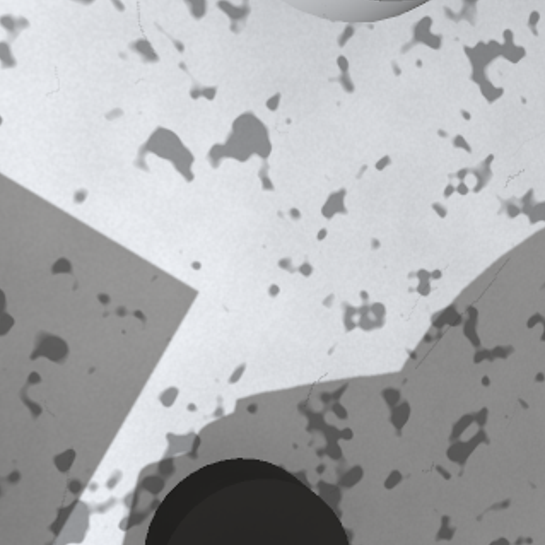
[INFO] 3D dist the point at (x=299, y=458) to the cap @ (x=228, y=525): 25 mm
[INFO] farther object (the point at (x=117, y=504) | the point at (x=516, y=296)): the point at (x=516, y=296)
[INFO] closer to camera (the point at (x=508, y=315) vs the cap @ (x=228, y=525)): the cap @ (x=228, y=525)
[INFO] d(the point at (x=132, y=178), the point at (x=516, y=296)): 83 mm
[INFO] true distance the point at (x=0, y=470) to the point at (x=508, y=315): 105 mm
[INFO] depth to the point at (x=299, y=458): 160 mm
